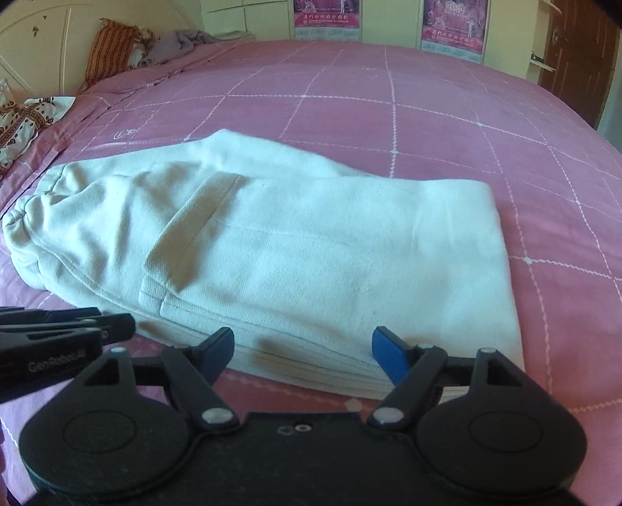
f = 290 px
<question>how much farther is point (358, 21) compared to point (266, 189)
Measure in centimeters. Answer in JSON.</question>
<answer>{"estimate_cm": 97.8}</answer>
<question>Determine the distance from point (296, 18) to point (358, 21). Measure in centimeters. Answer in JSON.</question>
<answer>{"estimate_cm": 37.4}</answer>
<question>So is point (383, 131) further from the camera than 50 cm, would you say? Answer in JSON.</question>
<answer>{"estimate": false}</answer>
<question>Judging by depth only, is point (496, 71) nearer to the viewer than point (382, 394)? Answer in JSON.</question>
<answer>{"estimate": false}</answer>
<question>Distance of point (432, 83) from camera < 40 cm? Answer in JSON.</question>
<answer>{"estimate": false}</answer>
<question>What's the camera depth reading for point (296, 18), in centimeters? Answer in JSON.</question>
<answer>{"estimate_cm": 128.6}</answer>
